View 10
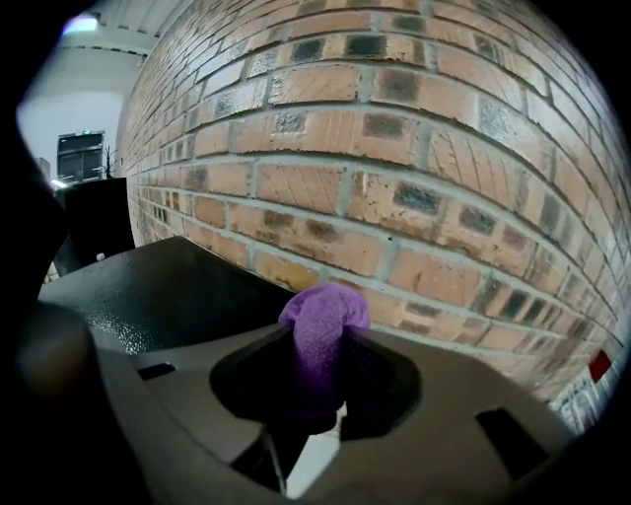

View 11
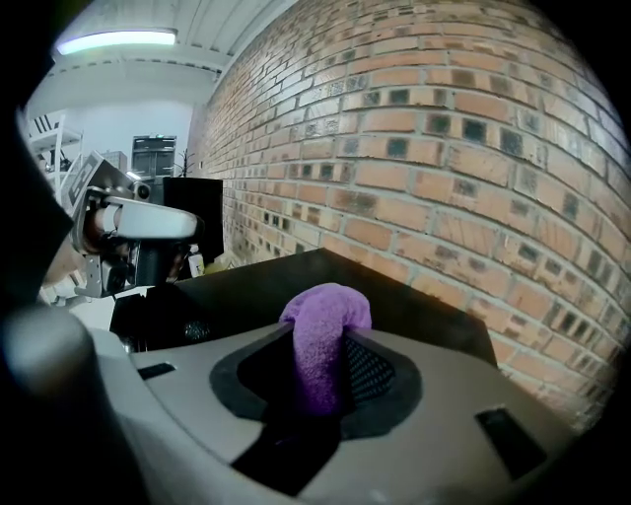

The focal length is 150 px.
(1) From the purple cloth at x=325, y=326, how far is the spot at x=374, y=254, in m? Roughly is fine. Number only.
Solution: 0.26
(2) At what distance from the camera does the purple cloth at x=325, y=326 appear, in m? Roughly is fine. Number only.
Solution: 0.09
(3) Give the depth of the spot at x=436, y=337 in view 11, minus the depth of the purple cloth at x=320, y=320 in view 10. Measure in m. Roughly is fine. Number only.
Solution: 0.06
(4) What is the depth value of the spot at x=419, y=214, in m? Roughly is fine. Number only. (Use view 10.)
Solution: 0.13
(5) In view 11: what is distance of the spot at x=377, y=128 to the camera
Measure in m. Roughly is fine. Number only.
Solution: 0.25
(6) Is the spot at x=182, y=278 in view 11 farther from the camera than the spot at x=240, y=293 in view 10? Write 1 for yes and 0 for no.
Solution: 1
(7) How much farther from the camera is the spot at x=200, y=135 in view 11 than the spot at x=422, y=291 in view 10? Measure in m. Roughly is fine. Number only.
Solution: 1.50
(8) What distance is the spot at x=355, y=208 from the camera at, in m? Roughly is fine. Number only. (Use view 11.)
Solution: 0.33
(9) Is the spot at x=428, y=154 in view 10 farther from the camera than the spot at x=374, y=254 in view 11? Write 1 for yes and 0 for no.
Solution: 0
